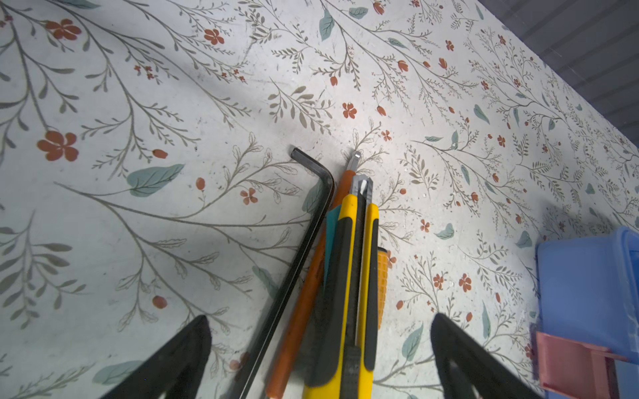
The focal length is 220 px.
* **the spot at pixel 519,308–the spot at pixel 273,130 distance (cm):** 31.2
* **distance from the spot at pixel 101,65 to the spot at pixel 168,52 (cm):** 4.2
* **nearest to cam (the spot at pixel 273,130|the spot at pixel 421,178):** spot at pixel 273,130
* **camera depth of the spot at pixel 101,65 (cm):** 15.0
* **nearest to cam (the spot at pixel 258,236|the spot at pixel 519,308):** spot at pixel 258,236
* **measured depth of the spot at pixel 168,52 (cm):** 16.8
